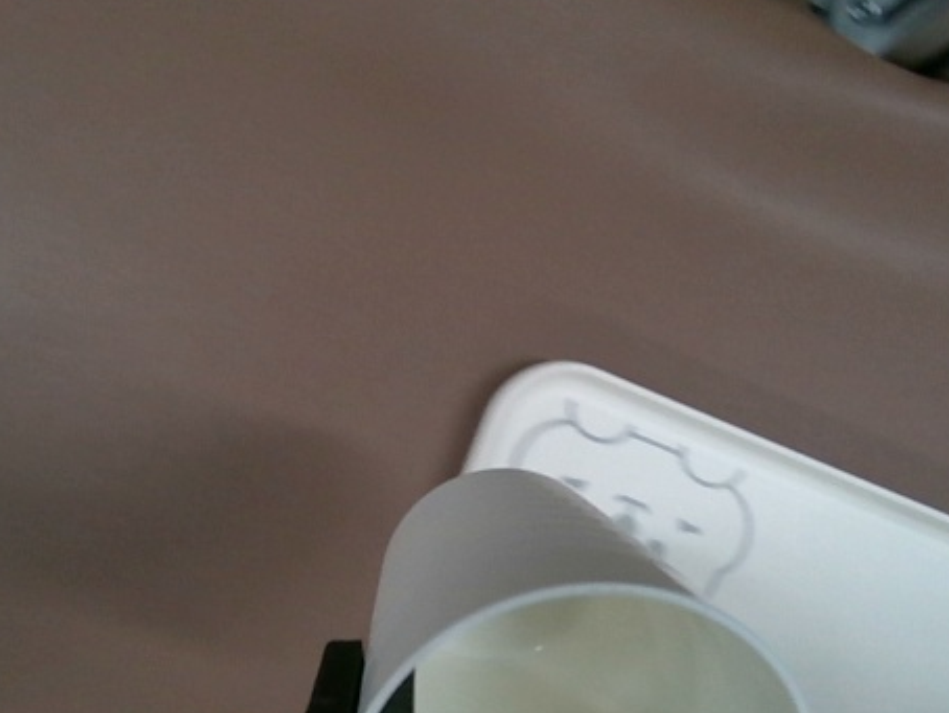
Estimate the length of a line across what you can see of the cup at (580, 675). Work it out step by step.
Physical span: about 6.9 cm
Endpoints: (364, 685), (780, 666)
Apparent span = sqrt((780 - 364)^2 + (685 - 666)^2) = 416 px
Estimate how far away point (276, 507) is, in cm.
31.1
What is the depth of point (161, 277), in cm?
30.9
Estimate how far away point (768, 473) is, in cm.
32.5
